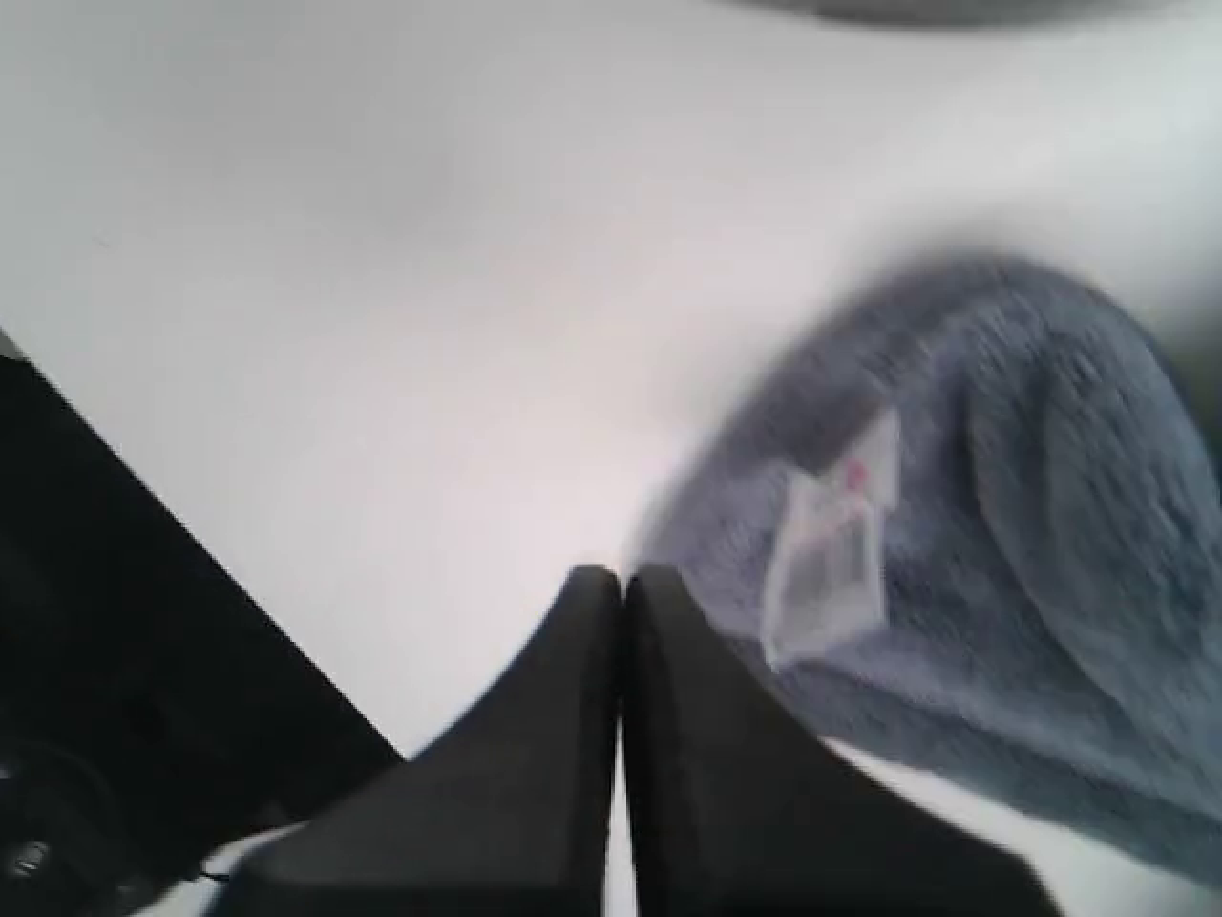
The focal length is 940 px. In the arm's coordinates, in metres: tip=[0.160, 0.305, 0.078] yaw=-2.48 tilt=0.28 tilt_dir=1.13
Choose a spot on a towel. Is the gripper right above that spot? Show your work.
Towel: at (1041, 663)
Spot straight below the gripper: (717, 396)
Error right in the picture ≈ 0.069 m
Error up in the picture ≈ -0.037 m
Picture right, in the arm's axes = (cos(yaw), sin(yaw)) = (cos(-2.48), sin(-2.48)) = (-0.789, -0.614)
Picture up, in the arm's axes = (-sin(yaw), cos(yaw)) = (0.614, -0.789)
Move = error right × picture right + error up × picture up = 0.069 × (-0.789, -0.614) + (-0.037) × (0.614, -0.789) = (-0.077, -0.013) m
New position = tip + move = (0.160, 0.305) + (-0.077, -0.013) = (0.083, 0.292) m
Distance to move = √((-0.077)² + (-0.013)²) = 0.078 m
Lined up (within 0.02 m)? 0.078 ≥ 0.02, so no
